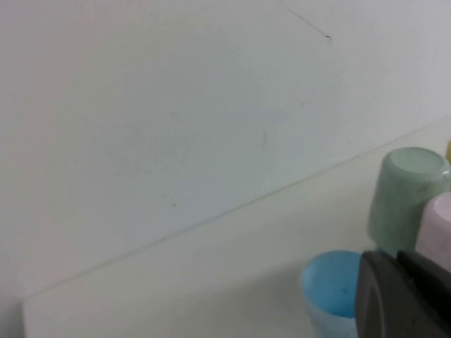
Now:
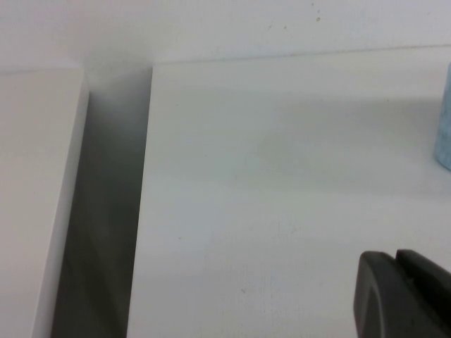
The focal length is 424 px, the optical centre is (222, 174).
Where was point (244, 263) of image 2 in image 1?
out of view
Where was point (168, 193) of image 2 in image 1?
out of view
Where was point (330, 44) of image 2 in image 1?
[202, 219]
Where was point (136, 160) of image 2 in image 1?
out of view
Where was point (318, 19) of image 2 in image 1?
[182, 205]
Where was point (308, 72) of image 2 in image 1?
[189, 260]
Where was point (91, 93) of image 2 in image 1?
out of view
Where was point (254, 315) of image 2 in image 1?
out of view
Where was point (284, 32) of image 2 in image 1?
[155, 226]
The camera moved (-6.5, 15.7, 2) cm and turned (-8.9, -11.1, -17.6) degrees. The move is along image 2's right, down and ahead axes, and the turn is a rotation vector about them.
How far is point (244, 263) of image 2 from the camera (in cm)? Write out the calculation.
Same point in image 1: out of view, so can't triangulate
Estimated depth: about 32.7 cm
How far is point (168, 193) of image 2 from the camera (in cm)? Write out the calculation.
Same point in image 1: out of view, so can't triangulate
Estimated depth: about 39.2 cm
